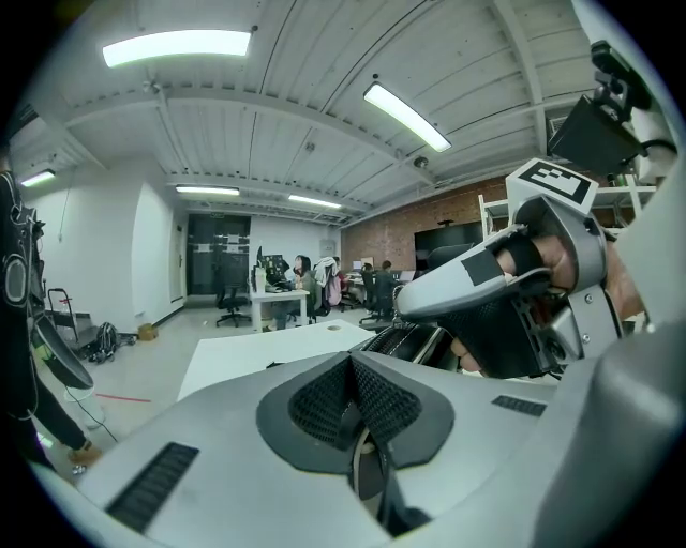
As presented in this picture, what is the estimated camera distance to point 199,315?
2.688 m

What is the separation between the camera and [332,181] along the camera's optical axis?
10.228 feet

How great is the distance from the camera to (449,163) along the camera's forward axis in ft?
7.133

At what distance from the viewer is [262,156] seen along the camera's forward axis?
2.136 metres

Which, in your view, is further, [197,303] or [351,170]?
[197,303]

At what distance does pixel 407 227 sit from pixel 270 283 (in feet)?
9.845

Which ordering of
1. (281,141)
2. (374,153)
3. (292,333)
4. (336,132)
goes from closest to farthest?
1. (292,333)
2. (336,132)
3. (281,141)
4. (374,153)

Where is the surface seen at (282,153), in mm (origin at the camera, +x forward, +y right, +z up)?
(2137, -1020, 1915)

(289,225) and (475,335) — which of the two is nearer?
(475,335)

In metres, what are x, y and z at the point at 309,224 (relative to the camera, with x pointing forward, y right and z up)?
(4.719, -1.126, 1.491)

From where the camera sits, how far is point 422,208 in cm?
306.2

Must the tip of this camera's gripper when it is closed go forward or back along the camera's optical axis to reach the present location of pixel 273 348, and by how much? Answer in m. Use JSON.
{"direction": "forward", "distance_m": 0.350}

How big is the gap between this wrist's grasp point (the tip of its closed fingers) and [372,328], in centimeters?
92.9

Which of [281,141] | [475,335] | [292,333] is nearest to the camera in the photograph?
[475,335]

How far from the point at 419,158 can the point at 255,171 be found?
281.1 centimetres

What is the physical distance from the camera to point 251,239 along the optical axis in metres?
3.895

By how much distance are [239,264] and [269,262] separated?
9.607ft

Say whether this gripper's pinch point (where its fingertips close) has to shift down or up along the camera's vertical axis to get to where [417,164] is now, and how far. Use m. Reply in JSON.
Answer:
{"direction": "up", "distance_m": 1.545}

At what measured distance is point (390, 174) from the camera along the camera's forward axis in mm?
2798

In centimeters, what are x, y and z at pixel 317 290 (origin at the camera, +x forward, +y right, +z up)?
(217.7, -39.0, -23.7)

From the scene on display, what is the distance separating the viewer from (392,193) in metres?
3.563

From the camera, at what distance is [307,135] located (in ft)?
5.886

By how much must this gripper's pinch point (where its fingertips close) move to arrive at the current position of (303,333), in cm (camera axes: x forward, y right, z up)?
(48.3, -17.2, -17.9)

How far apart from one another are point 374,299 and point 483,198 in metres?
2.510

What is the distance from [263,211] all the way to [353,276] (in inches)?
118.48

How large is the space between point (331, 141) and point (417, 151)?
4.268ft

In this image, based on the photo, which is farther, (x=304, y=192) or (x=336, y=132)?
(x=304, y=192)
